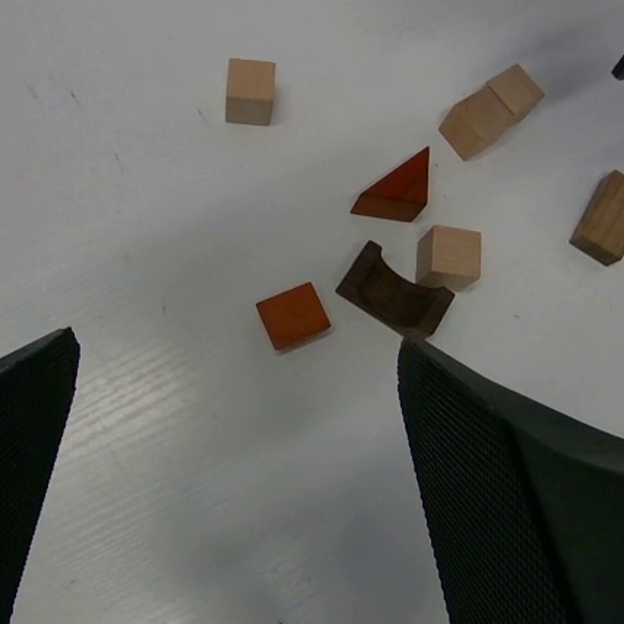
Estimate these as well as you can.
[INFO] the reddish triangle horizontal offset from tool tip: right by 0.09 meters
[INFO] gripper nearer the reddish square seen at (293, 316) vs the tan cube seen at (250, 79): the reddish square
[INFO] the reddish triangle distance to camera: 0.35 meters
